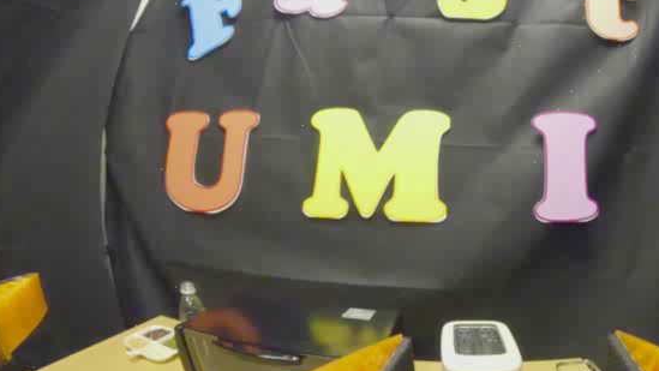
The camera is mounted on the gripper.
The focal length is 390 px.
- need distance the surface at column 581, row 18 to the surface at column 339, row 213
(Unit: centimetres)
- 91.0 cm.
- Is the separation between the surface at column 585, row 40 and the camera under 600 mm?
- Nope.
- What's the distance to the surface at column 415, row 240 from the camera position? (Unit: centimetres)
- 91.7 cm.
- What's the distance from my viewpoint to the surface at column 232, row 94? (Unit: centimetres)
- 107.1 cm.
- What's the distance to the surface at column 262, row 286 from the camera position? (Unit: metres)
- 1.014 m.
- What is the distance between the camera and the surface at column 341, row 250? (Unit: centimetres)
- 97.1 cm.
